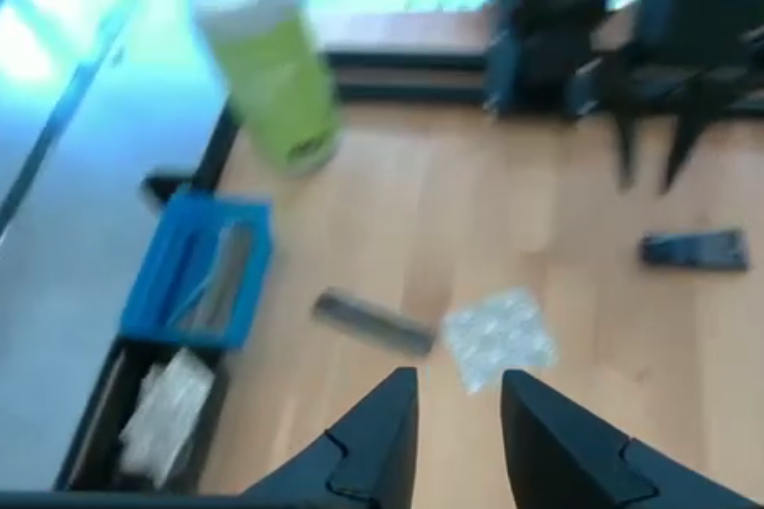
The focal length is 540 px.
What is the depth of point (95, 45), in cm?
212.4
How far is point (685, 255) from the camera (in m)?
0.51
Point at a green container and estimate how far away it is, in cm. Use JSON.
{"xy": [255, 28], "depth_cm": 45.6}
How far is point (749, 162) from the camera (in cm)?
56.7
